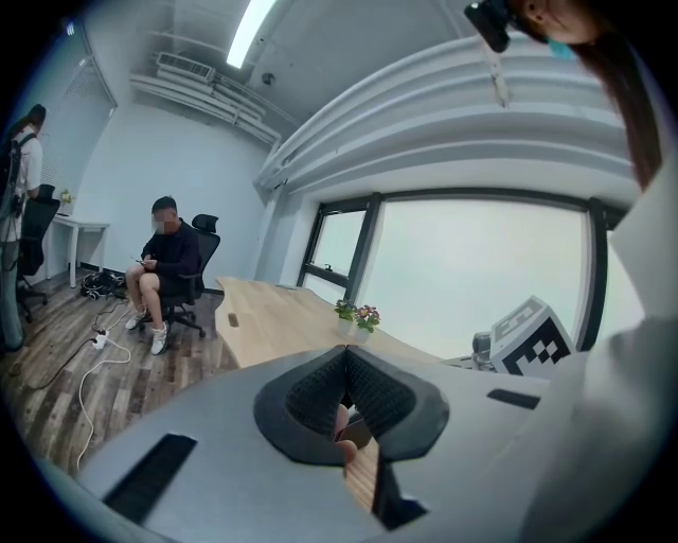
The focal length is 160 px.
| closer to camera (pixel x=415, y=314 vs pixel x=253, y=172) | pixel x=415, y=314 |
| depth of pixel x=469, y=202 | 0.906 m |
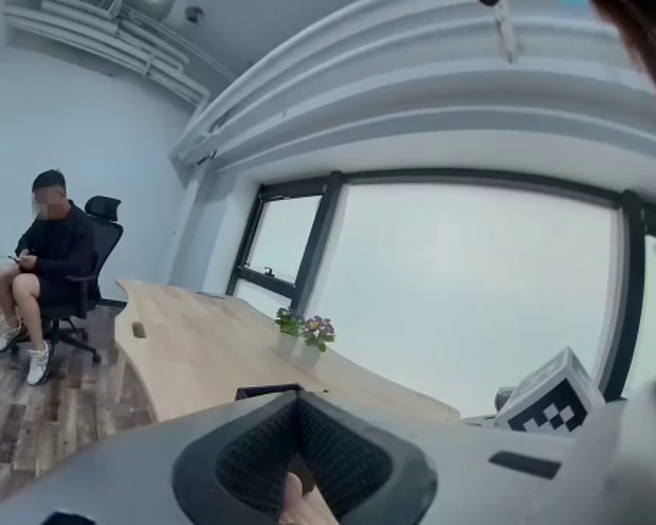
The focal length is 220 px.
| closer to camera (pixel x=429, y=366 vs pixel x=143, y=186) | pixel x=429, y=366 |
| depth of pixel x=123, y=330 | 0.377 m |
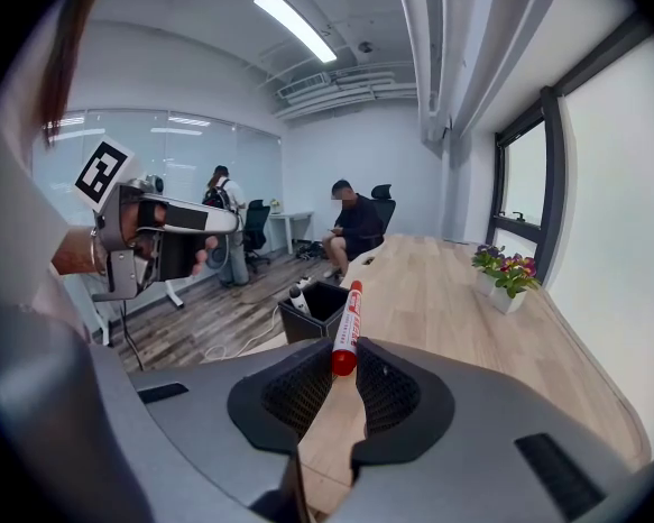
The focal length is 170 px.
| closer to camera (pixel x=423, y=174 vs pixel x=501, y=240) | pixel x=501, y=240 |
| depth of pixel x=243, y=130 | 2.328 m |
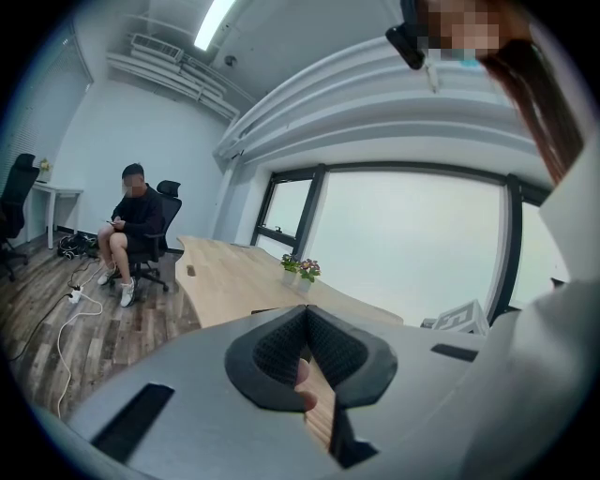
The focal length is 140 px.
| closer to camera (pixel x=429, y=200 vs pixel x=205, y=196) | pixel x=429, y=200 |
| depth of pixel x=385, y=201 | 1.033 m |
